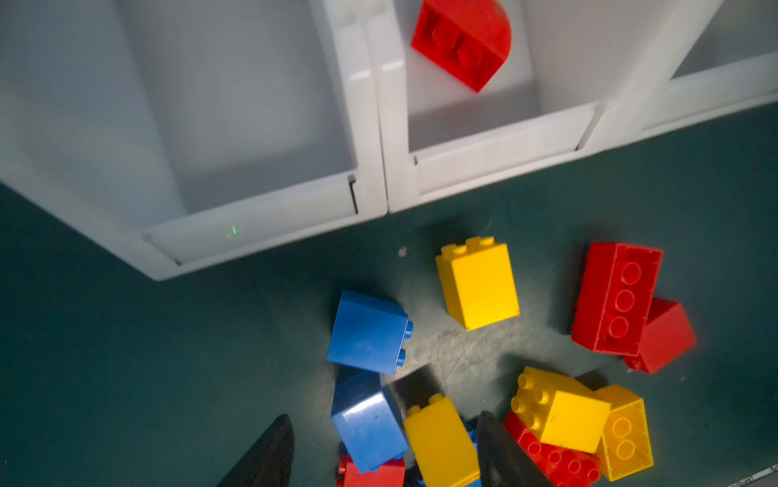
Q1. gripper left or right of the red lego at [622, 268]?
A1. left

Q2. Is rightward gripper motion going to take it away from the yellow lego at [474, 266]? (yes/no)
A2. no

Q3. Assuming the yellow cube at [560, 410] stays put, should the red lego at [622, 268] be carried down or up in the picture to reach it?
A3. down

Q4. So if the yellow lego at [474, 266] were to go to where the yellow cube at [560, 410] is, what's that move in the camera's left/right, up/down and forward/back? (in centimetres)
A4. 5.8 centimeters right / 8.2 centimeters down / 1.6 centimeters forward

